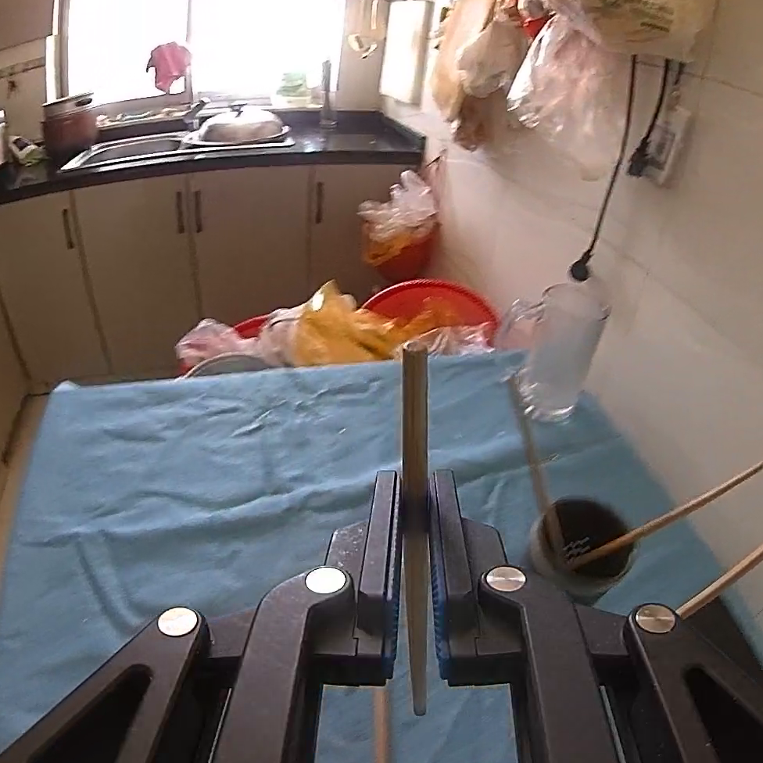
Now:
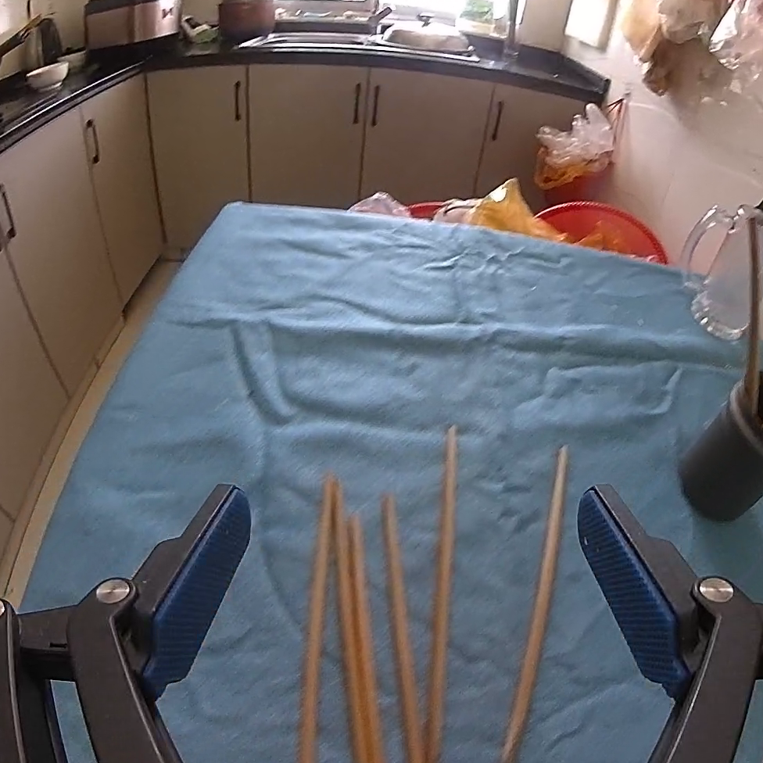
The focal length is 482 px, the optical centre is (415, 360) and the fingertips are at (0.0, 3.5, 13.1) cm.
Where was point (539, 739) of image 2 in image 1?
out of view
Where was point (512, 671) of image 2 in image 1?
out of view
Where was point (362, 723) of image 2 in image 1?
out of view
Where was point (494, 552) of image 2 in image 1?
[332, 717]
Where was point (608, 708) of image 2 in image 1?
out of view
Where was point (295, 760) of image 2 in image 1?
out of view
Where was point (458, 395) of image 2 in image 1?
[277, 575]
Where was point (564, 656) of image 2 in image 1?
out of view
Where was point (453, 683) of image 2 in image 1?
out of view
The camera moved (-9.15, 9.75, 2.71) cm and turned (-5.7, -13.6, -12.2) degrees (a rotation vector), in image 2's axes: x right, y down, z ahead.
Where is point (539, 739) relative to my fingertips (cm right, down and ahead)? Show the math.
In image 1: out of view, so can't triangulate
Depth ≈ 19.8 cm
Right of the camera ≈ 6.9 cm
Down from the camera ≈ 21.0 cm
Offset = (right, down, depth) − fingertips = (6.9, 21.0, 19.8) − (0.0, 3.5, 13.1) = (6.9, 17.5, 6.7) cm
If I closed now, would that point be between the fingertips? no
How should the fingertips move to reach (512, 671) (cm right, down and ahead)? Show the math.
In image 1: out of view, so can't triangulate
Depth ≈ 22.9 cm
Right of the camera ≈ 5.5 cm
Down from the camera ≈ 17.7 cm
Offset = (right, down, depth) − fingertips = (5.5, 17.7, 22.9) − (0.0, 3.5, 13.1) = (5.5, 14.2, 9.8) cm
If I closed now, would that point be between the fingertips? no
